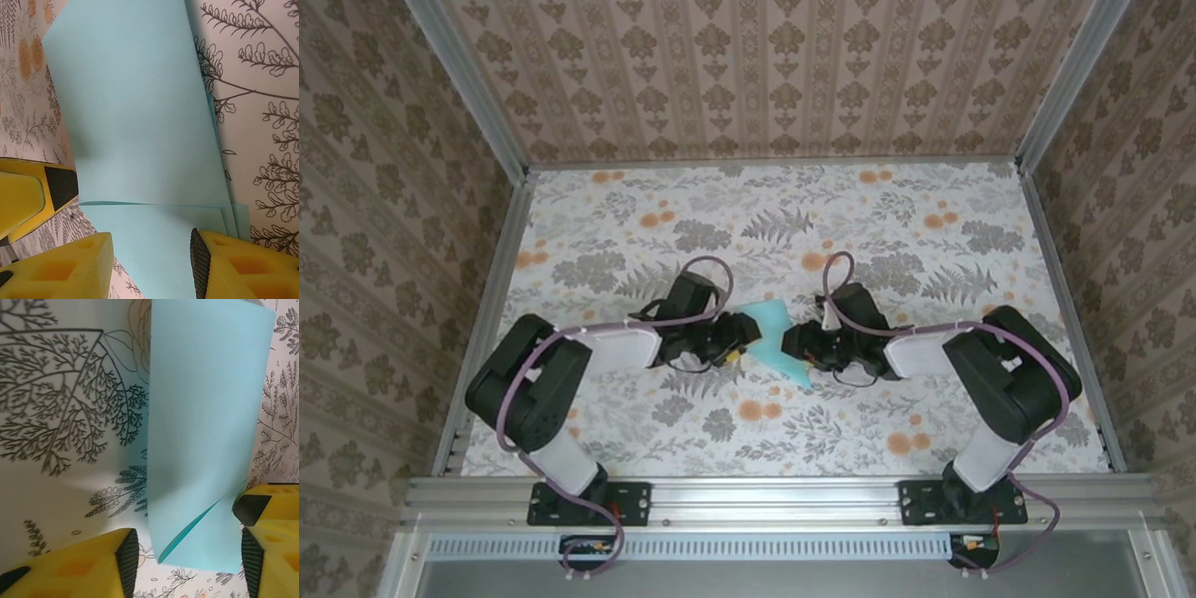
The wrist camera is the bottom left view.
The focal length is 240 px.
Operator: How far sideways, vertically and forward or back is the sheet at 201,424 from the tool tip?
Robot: 6 mm to the right, 31 mm up and 42 mm forward, gripper frame.
